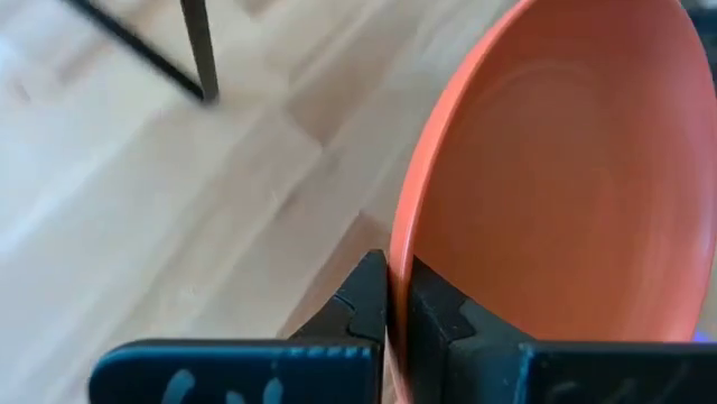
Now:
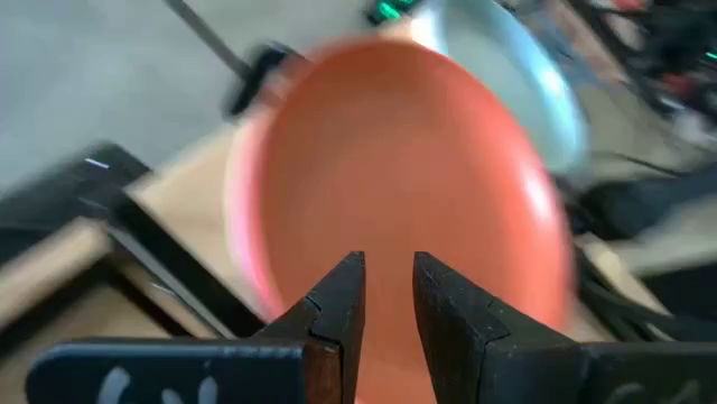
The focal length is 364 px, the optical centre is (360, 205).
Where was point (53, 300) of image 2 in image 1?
out of view
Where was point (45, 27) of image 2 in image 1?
out of view
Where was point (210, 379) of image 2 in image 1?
on the gripper
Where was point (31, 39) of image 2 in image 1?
out of view
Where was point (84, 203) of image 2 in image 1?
out of view
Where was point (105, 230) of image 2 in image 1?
out of view
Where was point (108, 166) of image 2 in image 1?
out of view
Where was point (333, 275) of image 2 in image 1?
on the gripper
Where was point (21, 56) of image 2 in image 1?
out of view
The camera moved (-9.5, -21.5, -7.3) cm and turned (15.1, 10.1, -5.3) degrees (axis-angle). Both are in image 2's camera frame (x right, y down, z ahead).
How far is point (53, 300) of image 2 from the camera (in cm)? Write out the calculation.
Match in image 1: out of view, so can't triangulate
Estimated depth ≈ 22.7 cm
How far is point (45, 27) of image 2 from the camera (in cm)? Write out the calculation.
Match in image 1: out of view, so can't triangulate
Estimated depth ≈ 104.3 cm
